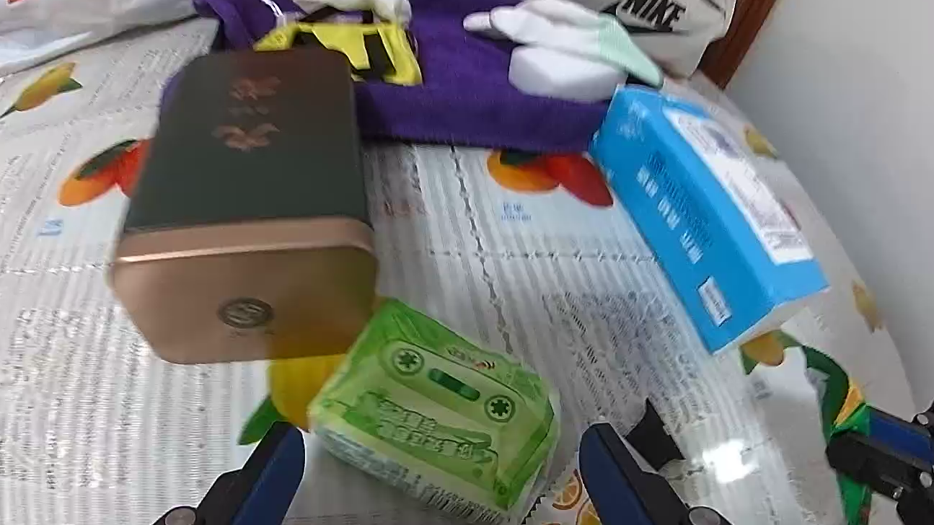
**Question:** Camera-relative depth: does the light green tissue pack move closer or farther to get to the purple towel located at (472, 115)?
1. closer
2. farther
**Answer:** 2

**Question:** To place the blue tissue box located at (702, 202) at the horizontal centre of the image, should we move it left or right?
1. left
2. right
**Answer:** 1

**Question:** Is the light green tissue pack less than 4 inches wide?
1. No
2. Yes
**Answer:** 2

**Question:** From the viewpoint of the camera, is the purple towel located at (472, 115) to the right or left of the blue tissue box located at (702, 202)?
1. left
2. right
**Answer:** 1

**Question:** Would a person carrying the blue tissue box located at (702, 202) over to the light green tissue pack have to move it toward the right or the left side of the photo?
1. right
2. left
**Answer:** 2

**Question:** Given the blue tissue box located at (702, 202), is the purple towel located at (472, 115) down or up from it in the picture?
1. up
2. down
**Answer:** 1

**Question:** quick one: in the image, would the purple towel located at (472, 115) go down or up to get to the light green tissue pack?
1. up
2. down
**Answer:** 2

